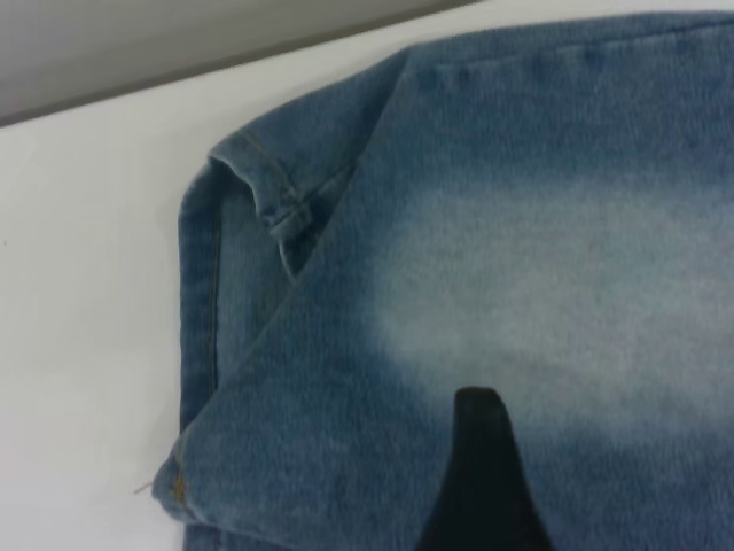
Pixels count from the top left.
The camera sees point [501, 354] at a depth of 26.4 centimetres.
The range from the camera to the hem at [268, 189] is 29.7 centimetres.
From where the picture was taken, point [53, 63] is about 35.9 centimetres away.
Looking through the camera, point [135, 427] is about 28.9 centimetres away.
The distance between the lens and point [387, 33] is 32.8 centimetres.
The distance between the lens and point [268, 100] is 32.1 centimetres.
